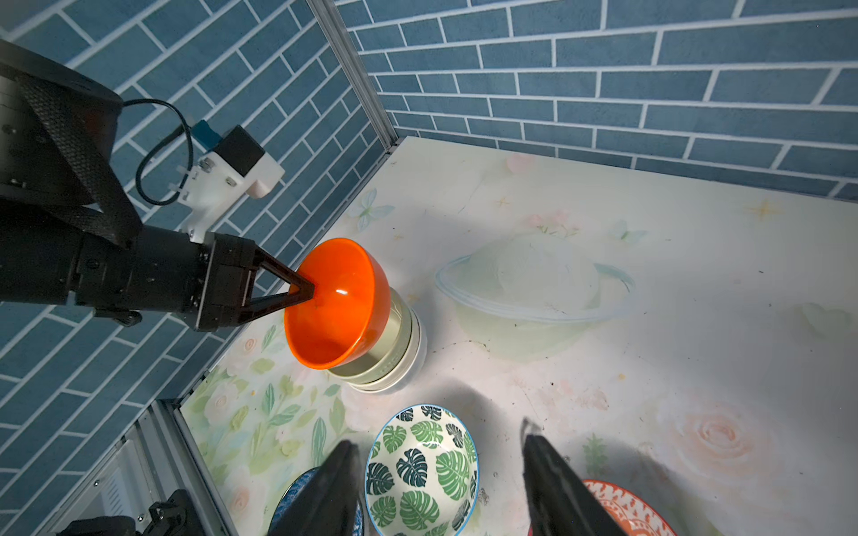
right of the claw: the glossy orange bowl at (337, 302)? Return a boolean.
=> False
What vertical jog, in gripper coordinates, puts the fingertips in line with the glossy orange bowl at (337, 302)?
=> 7.7 cm down
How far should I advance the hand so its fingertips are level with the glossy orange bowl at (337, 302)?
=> 21.1 cm
